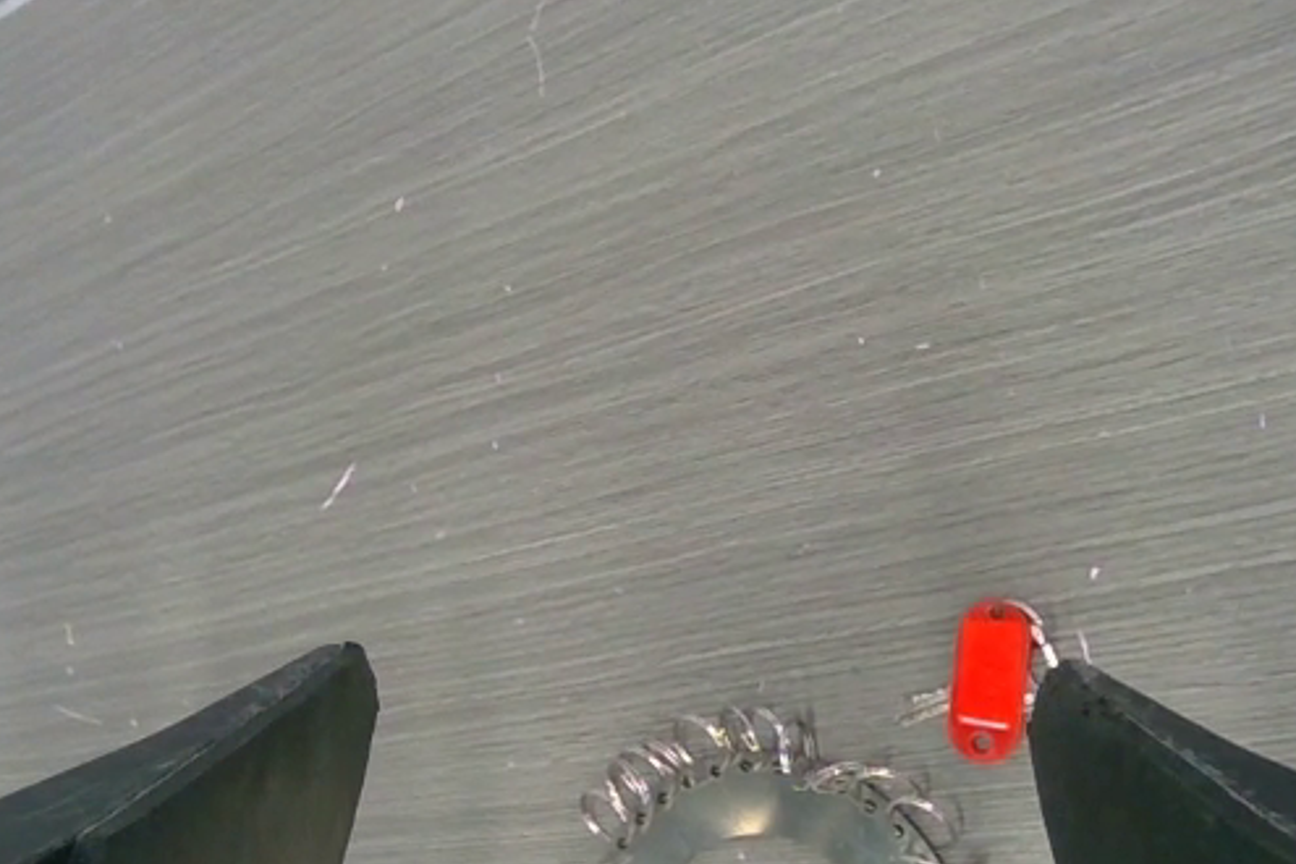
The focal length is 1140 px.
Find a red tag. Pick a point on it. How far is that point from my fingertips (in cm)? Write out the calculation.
Where the fingertips would meet: at (696, 686), depth ≈ 14.9 cm
Red tag: at (990, 676), depth ≈ 33.7 cm
Ahead = object depth − fingertip depth = 33.7 − 14.9 = 18.8 cm
Right of the fingertips ≈ 8.4 cm
Down from the fingertips ≈ 2.0 cm
Distance = √(ahead² + right² + down²) = √(18.8² + 8.4² + 2.0²) = 20.7 cm
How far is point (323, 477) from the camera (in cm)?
48.1
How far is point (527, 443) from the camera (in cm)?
43.4
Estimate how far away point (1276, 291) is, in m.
0.318
